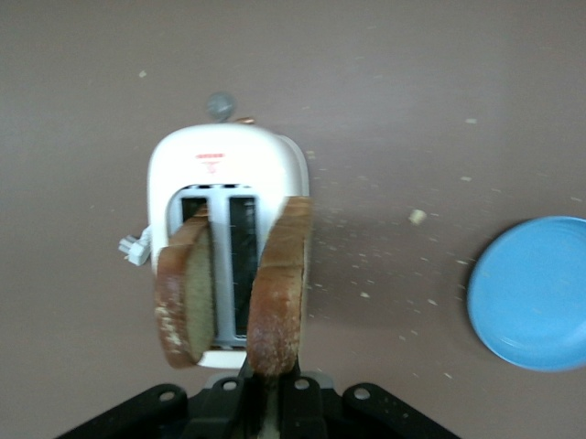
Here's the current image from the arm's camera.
If this were one lens of a stereo pair, which would show the smaller disparity between left and right images: the held slice at pixel x=280, y=283 or the toaster at pixel x=229, y=161?
The toaster.

Cropping slivers off the image's lower edge, which object is lost sooner, the toaster at pixel x=229, y=161 or the held slice at pixel x=280, y=283?
The held slice.

